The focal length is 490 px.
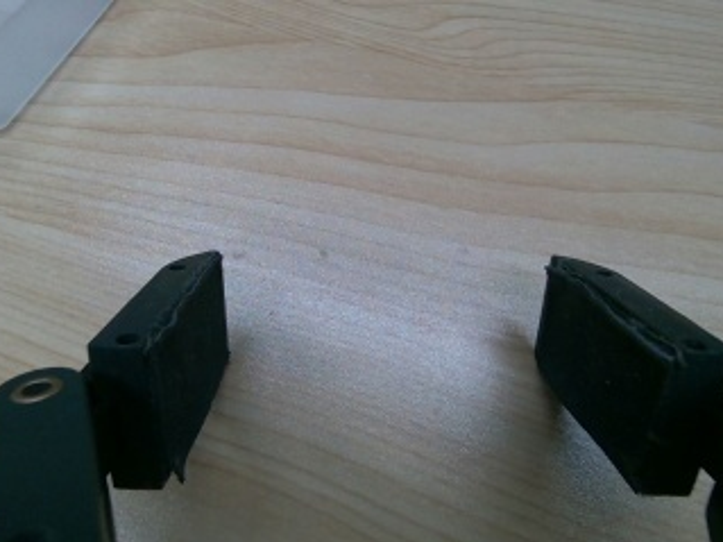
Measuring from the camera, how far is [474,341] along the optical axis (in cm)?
10.9

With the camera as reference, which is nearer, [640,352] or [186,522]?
[640,352]

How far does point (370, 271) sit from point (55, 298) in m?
0.073

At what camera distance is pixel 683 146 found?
139mm

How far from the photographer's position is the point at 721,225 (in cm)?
12.7

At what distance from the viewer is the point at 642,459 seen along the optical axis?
6.8 centimetres

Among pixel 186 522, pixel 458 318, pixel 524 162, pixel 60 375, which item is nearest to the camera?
pixel 60 375

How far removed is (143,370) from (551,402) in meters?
0.081

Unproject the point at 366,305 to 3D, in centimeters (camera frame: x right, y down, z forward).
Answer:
(0.1, 0.8, 11.2)

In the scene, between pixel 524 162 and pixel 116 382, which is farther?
pixel 524 162

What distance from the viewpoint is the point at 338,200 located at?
0.125 meters

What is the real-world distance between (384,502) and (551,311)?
4.7 centimetres

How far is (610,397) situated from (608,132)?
0.307 ft

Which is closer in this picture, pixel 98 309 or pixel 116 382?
pixel 116 382

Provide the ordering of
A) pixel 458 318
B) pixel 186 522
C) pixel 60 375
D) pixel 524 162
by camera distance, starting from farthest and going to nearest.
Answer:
1. pixel 524 162
2. pixel 458 318
3. pixel 186 522
4. pixel 60 375

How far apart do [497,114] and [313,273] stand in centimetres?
7.2

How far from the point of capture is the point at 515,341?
110 millimetres

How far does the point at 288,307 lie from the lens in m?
0.111

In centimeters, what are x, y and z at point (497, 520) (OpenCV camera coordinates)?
(2.5, 4.7, 9.3)

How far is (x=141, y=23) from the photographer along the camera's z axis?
15.5cm

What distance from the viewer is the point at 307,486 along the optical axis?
0.308 feet

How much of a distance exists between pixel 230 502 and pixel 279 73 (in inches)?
4.57

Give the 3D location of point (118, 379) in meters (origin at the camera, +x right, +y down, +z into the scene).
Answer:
(-0.031, 0.014, 0.061)
